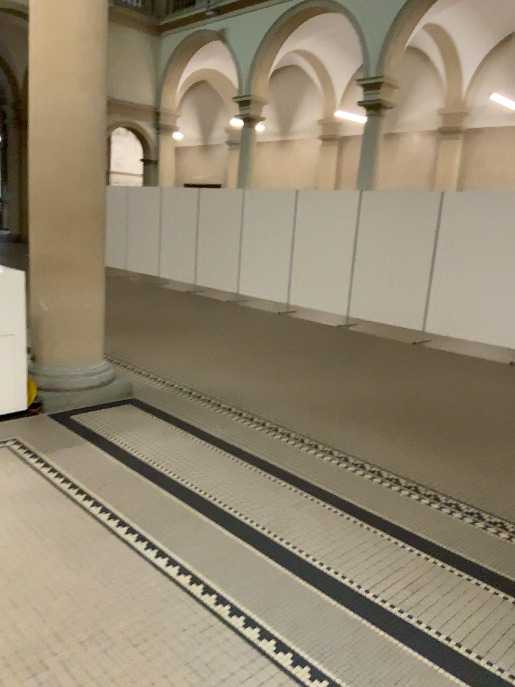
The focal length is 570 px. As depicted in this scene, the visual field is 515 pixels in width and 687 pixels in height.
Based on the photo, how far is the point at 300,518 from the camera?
114 inches

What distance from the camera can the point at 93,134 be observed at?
156 inches

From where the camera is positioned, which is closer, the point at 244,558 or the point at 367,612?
the point at 367,612

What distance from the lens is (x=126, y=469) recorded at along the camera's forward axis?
3264 millimetres

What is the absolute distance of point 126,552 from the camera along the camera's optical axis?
8.13ft

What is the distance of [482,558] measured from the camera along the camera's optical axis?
2613mm

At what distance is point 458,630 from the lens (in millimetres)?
2137

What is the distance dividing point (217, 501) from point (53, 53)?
10.1ft

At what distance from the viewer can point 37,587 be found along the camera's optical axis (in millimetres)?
2232

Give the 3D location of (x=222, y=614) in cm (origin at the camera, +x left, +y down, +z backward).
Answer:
(13, 102, -214)

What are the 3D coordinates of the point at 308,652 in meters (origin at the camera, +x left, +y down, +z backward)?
(-0.17, 1.07, -1.98)

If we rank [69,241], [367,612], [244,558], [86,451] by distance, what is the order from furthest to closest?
[69,241]
[86,451]
[244,558]
[367,612]

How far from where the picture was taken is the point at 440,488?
331cm

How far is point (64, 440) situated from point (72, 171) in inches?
72.2

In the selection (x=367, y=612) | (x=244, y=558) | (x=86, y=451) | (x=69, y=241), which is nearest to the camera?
(x=367, y=612)

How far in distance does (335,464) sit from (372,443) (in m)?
0.50

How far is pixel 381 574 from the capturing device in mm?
2459

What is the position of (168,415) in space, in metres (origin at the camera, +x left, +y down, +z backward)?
(0.65, 0.54, -4.19)

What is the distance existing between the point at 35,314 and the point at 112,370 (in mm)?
832

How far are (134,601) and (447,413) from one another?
3180 mm

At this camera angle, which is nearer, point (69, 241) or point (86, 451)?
point (86, 451)

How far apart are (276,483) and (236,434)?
0.76 metres
